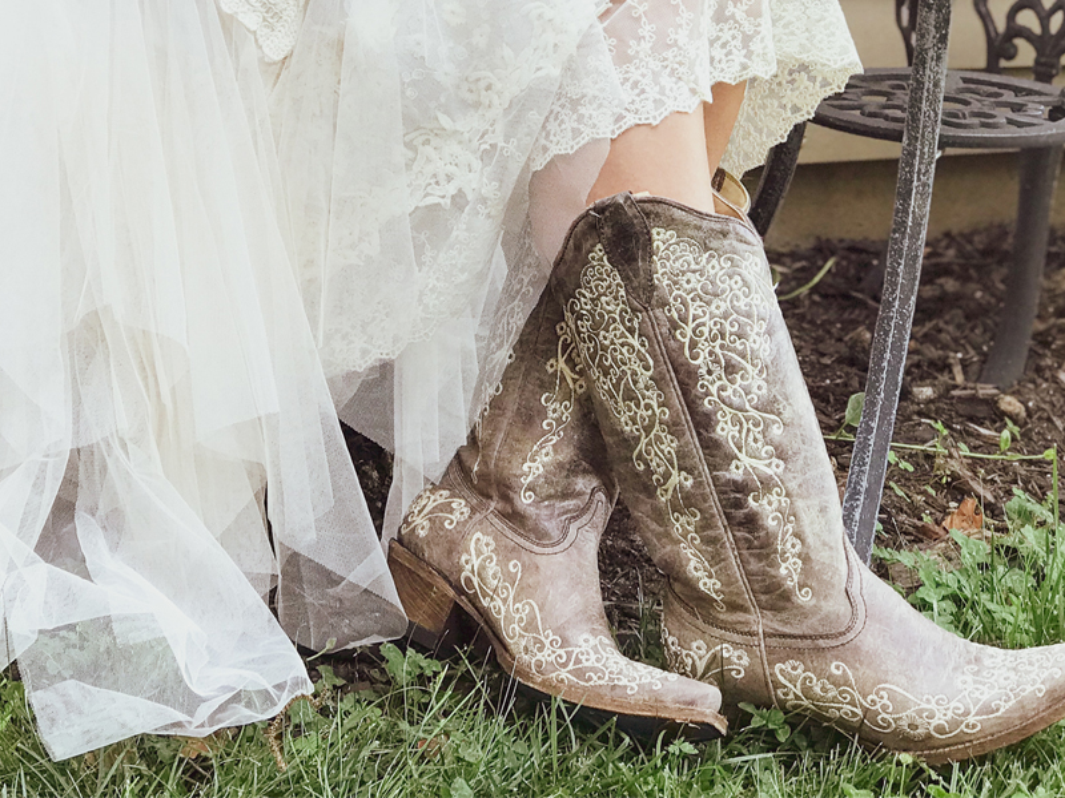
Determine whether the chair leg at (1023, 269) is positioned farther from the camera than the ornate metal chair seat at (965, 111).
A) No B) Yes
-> B) Yes
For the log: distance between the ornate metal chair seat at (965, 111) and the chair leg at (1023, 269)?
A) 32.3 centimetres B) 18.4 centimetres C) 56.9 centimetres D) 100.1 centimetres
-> A) 32.3 centimetres
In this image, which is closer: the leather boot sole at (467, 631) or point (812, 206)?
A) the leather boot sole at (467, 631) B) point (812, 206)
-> A) the leather boot sole at (467, 631)
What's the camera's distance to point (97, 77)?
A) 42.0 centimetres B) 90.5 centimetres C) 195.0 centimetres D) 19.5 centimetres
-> B) 90.5 centimetres
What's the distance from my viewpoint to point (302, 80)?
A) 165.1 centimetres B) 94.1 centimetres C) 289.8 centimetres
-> B) 94.1 centimetres
